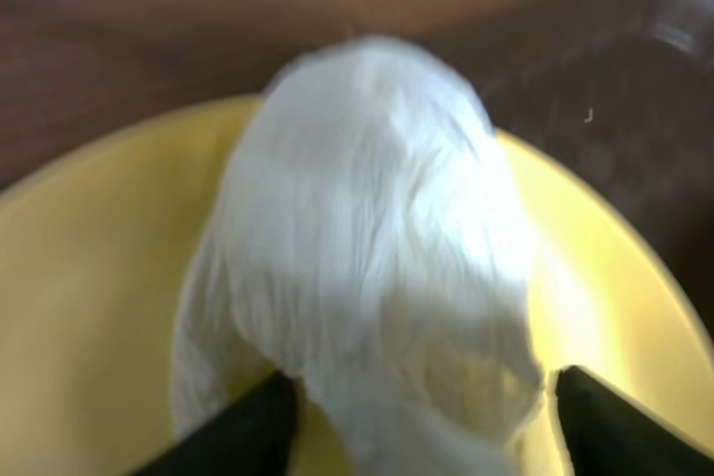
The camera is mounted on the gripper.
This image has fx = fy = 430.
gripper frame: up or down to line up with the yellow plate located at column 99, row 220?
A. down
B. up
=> B
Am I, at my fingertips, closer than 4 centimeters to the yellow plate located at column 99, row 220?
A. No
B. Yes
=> A
